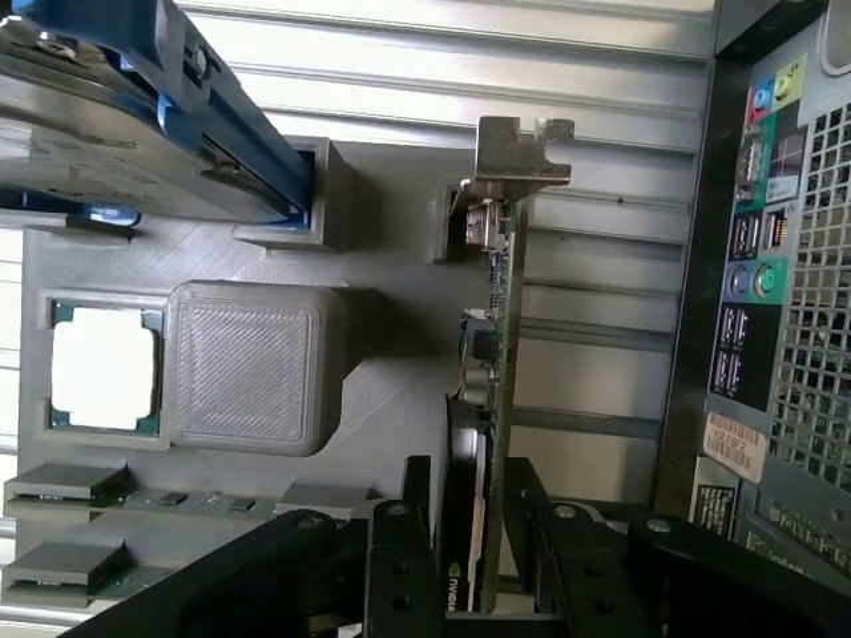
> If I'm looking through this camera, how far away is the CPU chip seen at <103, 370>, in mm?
The z-distance from the camera to the CPU chip seen at <103, 370> is 213 millimetres.
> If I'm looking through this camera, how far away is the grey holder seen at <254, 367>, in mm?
The z-distance from the camera to the grey holder seen at <254, 367> is 84 millimetres.
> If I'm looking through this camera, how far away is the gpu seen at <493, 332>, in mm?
The z-distance from the camera to the gpu seen at <493, 332> is 155 millimetres.
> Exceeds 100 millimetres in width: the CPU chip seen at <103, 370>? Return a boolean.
False
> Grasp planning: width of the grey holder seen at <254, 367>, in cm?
Edge to edge, the grey holder seen at <254, 367> spans 2.9 centimetres.
